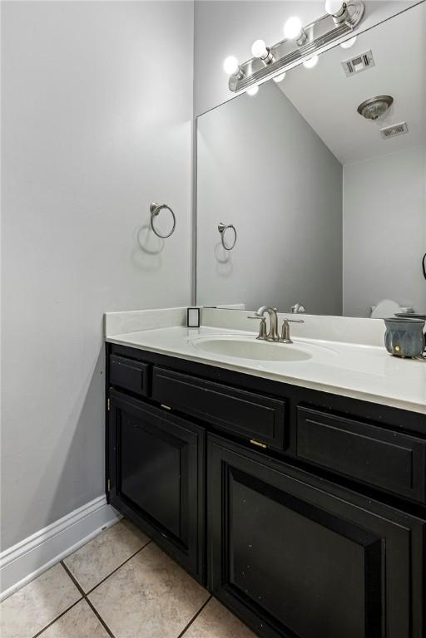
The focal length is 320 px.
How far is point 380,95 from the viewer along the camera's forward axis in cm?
112

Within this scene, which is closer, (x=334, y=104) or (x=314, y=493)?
(x=314, y=493)

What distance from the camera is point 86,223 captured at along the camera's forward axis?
129cm

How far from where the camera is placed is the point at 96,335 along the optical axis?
1347 mm

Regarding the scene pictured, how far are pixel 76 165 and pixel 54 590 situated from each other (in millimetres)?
1559

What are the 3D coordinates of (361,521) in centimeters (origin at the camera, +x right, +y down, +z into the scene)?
(30, 42, 65)

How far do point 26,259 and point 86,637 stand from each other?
1.21m

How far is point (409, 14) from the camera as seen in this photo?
1.05 meters

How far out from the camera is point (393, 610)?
62 centimetres

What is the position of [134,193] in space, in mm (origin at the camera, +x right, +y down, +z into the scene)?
(-362, -577, 1456)

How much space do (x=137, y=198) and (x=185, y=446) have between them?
3.63ft

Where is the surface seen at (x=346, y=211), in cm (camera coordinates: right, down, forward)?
(51, -41, 121)

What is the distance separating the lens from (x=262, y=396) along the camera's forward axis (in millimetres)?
815

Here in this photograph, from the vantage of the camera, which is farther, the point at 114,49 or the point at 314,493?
the point at 114,49

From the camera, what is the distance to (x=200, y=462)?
0.97 metres

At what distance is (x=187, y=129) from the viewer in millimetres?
1730

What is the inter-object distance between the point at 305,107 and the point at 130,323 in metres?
1.20

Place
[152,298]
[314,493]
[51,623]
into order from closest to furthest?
[314,493]
[51,623]
[152,298]

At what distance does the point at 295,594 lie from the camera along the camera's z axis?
2.53 feet

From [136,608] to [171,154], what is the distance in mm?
1903

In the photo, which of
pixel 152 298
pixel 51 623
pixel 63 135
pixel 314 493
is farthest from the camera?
pixel 152 298

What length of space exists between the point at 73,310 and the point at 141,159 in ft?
2.56
